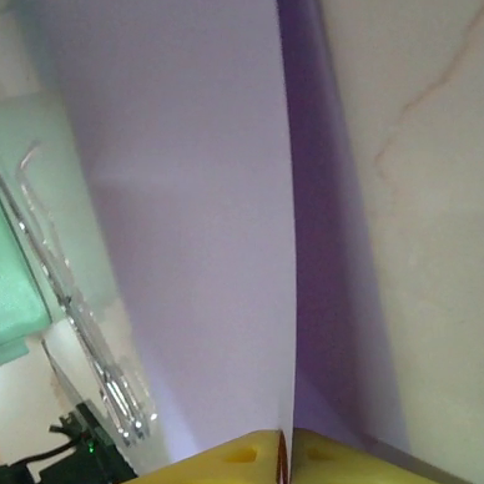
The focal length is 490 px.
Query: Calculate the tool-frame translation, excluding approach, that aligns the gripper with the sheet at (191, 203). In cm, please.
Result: 2.0 cm left, then 3.9 cm up
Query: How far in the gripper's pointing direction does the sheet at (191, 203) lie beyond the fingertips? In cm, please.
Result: 3.3 cm
